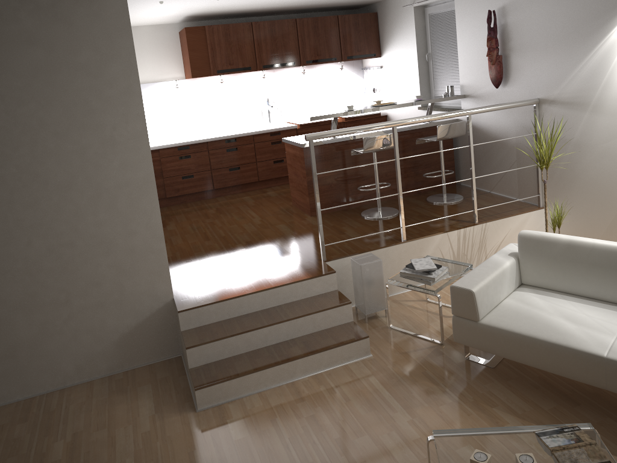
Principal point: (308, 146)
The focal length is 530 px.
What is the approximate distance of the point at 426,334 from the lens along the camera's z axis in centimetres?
387

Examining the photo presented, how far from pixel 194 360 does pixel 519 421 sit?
2.00 metres

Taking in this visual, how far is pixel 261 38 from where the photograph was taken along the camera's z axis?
6.95 metres

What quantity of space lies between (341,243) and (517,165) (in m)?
2.04

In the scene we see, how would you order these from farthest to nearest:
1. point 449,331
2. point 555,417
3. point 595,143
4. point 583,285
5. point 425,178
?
1. point 425,178
2. point 595,143
3. point 449,331
4. point 583,285
5. point 555,417

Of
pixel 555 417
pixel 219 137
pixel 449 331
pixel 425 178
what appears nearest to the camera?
pixel 555 417

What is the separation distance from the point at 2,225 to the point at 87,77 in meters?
1.12

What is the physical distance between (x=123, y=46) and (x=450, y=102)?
4.13m

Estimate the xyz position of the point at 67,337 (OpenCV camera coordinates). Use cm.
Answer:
(-167, 133, 367)

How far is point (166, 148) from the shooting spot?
6.67 metres

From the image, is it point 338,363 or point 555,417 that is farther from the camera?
point 338,363

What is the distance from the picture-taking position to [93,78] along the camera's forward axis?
140 inches

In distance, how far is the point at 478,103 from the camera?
226 inches

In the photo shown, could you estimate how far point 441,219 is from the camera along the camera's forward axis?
198 inches

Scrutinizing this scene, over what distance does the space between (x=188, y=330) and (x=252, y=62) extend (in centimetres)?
403

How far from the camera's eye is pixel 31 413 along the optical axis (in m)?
3.44

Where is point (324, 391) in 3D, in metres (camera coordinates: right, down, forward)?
(0.10, 1.54, 3.33)

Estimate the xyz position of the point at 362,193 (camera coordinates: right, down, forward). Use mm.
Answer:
(593, 508, 5803)

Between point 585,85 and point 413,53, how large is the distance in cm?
268

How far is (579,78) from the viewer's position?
14.6ft

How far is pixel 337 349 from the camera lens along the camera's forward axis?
3.57m

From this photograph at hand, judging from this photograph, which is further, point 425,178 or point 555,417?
point 425,178

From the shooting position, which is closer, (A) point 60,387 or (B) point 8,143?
(B) point 8,143
